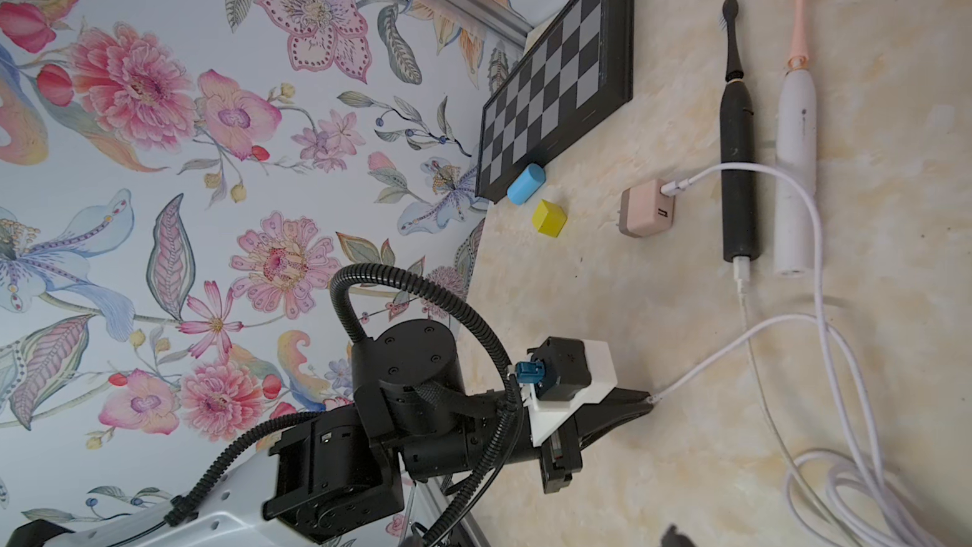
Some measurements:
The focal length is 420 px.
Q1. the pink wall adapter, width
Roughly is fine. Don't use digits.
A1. Five centimetres.

